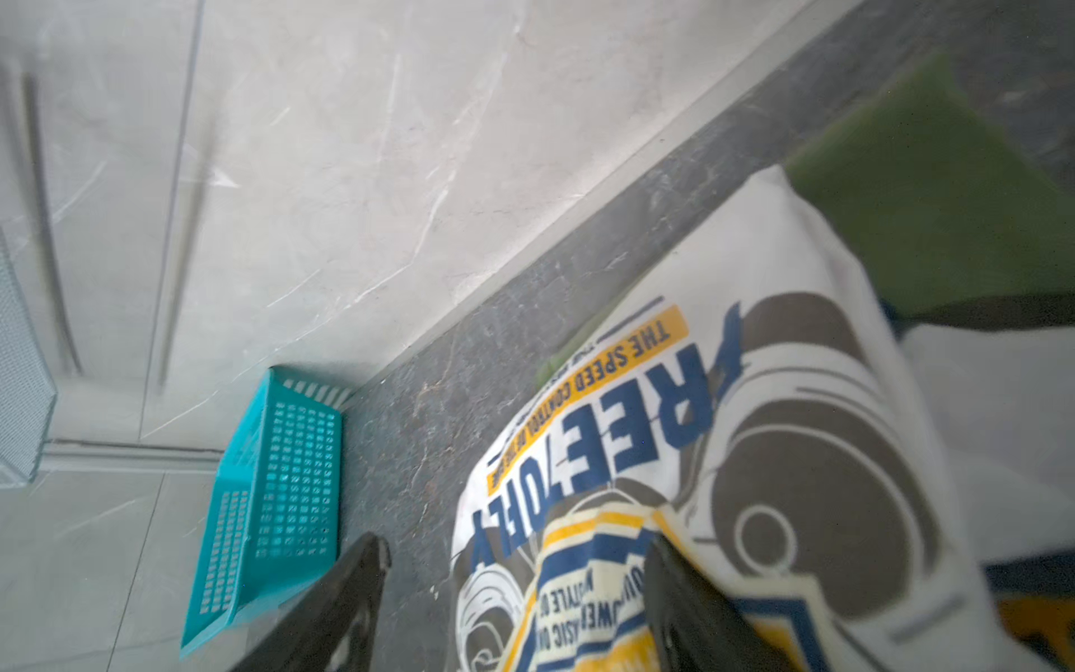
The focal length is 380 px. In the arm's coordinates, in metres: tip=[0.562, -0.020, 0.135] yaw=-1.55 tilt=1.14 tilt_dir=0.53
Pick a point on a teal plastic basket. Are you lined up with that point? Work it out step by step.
Teal plastic basket: pixel (274, 507)
Spot straight below the gripper: (707, 538)
Offset right in the picture ~ -0.428 m
Offset up in the picture ~ 0.027 m
Picture right, in the arm's axes = (cos(yaw), sin(yaw)) = (cos(-1.55), sin(-1.55)) = (0.021, -1.000)
Picture up, in the arm's axes = (-sin(yaw), cos(yaw)) = (1.000, 0.021)
Move = offset right * picture right + offset up * picture up = -0.428 * (0.021, -1.000) + 0.027 * (1.000, 0.021) = (0.018, 0.429) m
New position = tip + move = (0.562, -0.020) + (0.018, 0.429) = (0.580, 0.409) m
Length of the move = sqrt(0.018**2 + 0.429**2) = 0.429 m
Lined up (within 0.02 m)? 0.429 >= 0.02, so no
